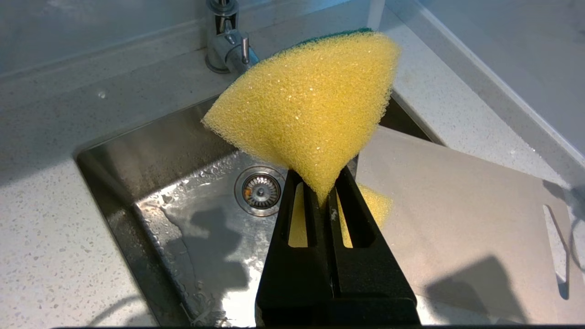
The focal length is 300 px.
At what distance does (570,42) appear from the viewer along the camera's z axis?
1.334 feet

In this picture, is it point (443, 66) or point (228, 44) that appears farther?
point (443, 66)

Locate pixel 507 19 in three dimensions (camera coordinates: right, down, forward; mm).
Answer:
(328, -231, 451)

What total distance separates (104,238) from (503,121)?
61.6 cm

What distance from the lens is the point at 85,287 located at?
0.32 meters

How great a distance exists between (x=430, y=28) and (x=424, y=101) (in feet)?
0.52

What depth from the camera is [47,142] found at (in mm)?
373

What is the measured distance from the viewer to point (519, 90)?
47.5cm

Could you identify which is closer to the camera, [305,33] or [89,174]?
[89,174]

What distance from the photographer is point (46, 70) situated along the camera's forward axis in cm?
38.3

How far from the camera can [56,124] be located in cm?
38.5

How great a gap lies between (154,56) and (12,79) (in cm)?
17.4

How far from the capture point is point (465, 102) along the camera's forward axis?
50.2 cm

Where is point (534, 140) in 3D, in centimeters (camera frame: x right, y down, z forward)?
(38.7, -4.6, 47.3)

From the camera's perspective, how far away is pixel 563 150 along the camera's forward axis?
0.45m

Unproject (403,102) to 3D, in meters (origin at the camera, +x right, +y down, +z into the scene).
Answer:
(0.179, -0.110, 0.483)

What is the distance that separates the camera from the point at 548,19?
413 mm

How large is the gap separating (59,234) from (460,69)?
0.65 meters

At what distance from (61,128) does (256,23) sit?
33.1 cm

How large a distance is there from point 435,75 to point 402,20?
142 millimetres

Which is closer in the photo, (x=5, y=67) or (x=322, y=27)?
(x=5, y=67)
